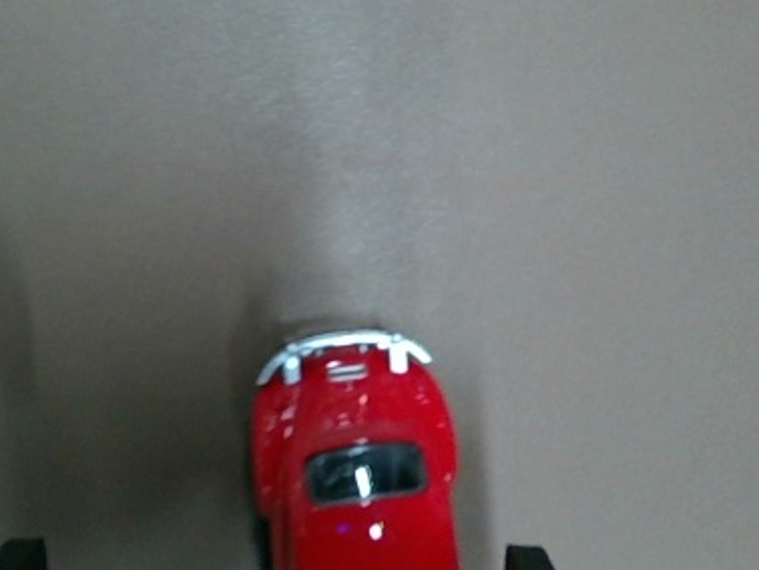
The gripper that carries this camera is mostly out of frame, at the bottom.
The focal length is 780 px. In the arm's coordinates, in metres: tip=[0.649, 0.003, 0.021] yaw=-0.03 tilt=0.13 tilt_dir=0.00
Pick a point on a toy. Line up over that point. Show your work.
Toy: pixel (364, 568)
Going straight down, the gripper lands at: (283, 564)
Offset right in the image ≈ 0.015 m
Offset up in the image ≈ 0.005 m
Image right, in the arm's axes = (cos(yaw), sin(yaw)) = (cos(-0.03), sin(-0.03)) = (1.000, -0.030)
Image up, in the arm's axes = (-sin(yaw), cos(yaw)) = (0.030, 1.000)
Move = offset right × image right + offset up × image up = 0.015 × (1.000, -0.030) + 0.005 × (0.030, 1.000) = (0.015, 0.005) m
Goal = tip + move = (0.649, 0.003) + (0.015, 0.005) = (0.664, 0.008) m
Distance to move = √(0.015² + 0.005²) = 0.016 m
Lined up before the move (within 0.02 m)? 0.016 < 0.02, so yes
